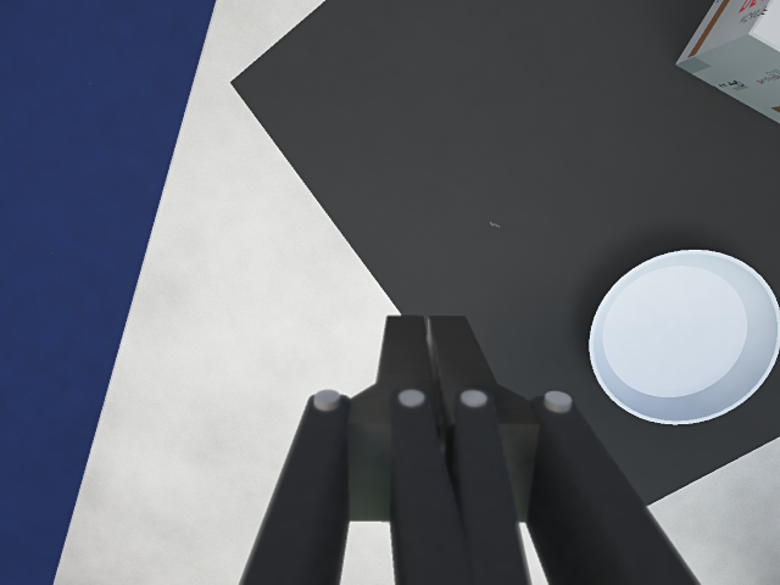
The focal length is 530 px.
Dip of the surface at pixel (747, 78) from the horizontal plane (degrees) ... 90
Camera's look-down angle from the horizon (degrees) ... 76
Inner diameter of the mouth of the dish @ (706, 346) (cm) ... 8.4
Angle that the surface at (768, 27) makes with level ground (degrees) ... 0
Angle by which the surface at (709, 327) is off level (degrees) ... 0
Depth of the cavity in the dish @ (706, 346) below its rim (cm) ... 1.1
